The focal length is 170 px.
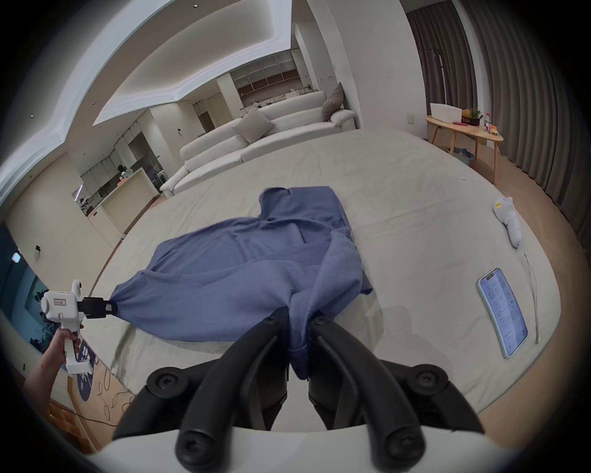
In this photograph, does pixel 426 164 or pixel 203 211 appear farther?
pixel 203 211

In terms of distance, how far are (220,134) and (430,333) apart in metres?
2.81

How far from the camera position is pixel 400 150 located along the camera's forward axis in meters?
0.53

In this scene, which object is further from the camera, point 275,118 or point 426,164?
point 275,118

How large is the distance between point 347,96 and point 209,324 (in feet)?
7.15

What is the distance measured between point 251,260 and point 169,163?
552.0 centimetres

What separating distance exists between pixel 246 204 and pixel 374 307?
0.47 metres

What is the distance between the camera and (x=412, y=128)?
1.38 meters

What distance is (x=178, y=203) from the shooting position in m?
0.88

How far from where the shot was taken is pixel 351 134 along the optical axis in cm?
80.9

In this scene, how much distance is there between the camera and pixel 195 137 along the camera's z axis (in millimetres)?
4910

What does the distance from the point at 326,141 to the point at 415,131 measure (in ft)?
4.79

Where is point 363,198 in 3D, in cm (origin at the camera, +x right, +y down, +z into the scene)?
(16.6, -9.2, 39.5)

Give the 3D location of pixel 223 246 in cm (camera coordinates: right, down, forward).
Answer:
(-17.5, 2.5, 40.6)

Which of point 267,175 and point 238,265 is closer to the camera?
point 238,265

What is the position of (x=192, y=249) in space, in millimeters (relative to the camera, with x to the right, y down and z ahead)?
(-295, 38, 449)

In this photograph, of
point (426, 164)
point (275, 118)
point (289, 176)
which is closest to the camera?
point (426, 164)

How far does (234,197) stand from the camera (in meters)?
0.62

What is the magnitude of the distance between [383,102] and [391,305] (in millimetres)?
1876

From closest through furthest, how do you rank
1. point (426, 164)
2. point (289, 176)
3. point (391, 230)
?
point (391, 230)
point (426, 164)
point (289, 176)

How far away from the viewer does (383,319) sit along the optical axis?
21.1cm

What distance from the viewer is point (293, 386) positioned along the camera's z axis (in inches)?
7.22

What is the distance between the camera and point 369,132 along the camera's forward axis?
2.498 ft
